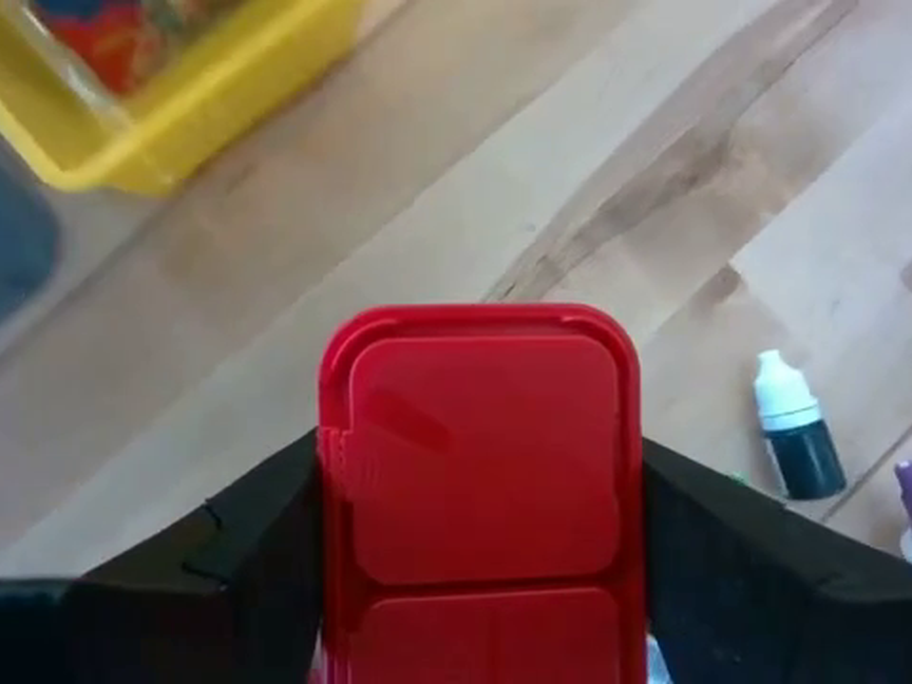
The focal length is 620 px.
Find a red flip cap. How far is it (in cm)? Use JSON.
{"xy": [481, 466], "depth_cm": 8.5}
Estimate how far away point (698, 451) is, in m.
0.21
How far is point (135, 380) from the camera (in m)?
0.20
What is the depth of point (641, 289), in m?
0.21
